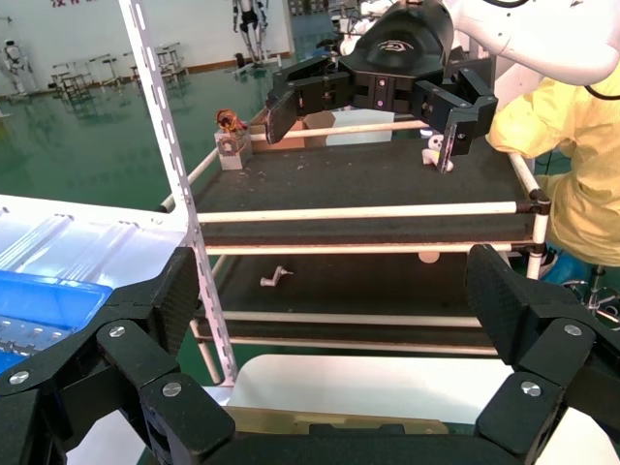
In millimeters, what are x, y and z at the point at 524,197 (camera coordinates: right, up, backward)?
(597, 98, -1176)

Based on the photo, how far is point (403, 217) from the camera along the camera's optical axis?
3.822 ft

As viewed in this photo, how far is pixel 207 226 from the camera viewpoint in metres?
1.265

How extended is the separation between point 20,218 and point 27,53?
6662 mm

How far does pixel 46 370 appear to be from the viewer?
0.094 meters

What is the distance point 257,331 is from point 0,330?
1.020 metres

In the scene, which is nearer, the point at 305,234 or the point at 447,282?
the point at 305,234

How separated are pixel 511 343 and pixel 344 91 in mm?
252

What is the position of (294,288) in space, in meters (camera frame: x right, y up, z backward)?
(-0.058, -0.211, -1.596)

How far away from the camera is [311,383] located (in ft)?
2.500

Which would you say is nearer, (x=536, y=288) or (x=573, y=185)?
(x=536, y=288)

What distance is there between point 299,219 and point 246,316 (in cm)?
47.7

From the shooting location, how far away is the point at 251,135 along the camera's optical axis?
70.06 inches

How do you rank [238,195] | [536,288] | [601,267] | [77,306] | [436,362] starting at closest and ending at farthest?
[536,288]
[77,306]
[436,362]
[238,195]
[601,267]

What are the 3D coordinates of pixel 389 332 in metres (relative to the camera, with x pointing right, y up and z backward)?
(0.261, -0.329, -1.380)

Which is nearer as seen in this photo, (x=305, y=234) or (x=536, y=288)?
(x=536, y=288)

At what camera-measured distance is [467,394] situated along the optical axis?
2.301 ft

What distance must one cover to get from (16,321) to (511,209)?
3.472 feet

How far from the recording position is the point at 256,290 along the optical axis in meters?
1.609

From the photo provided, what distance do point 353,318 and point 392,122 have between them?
814mm

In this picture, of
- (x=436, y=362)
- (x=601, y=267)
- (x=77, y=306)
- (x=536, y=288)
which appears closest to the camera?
(x=536, y=288)

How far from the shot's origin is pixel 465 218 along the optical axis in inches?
44.36

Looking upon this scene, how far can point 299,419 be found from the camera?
65.1 cm
